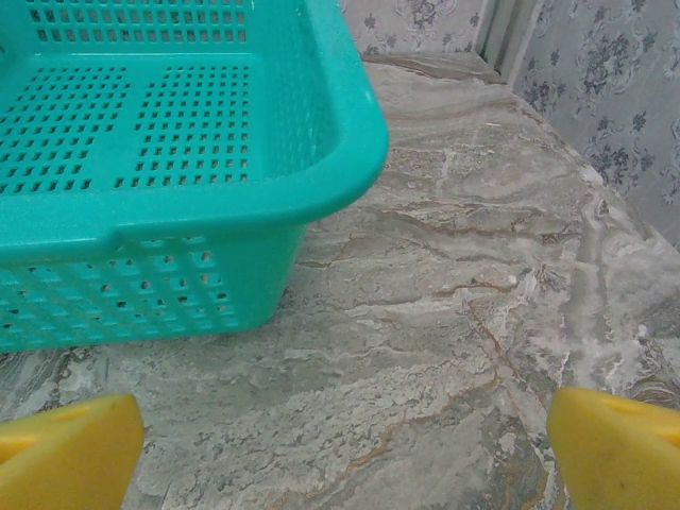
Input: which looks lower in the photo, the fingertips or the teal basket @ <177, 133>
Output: The fingertips
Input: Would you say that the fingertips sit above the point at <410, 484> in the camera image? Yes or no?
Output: Yes
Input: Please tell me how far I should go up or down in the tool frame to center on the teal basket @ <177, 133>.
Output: Up 2.8 cm
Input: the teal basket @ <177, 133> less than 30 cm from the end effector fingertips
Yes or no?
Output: Yes
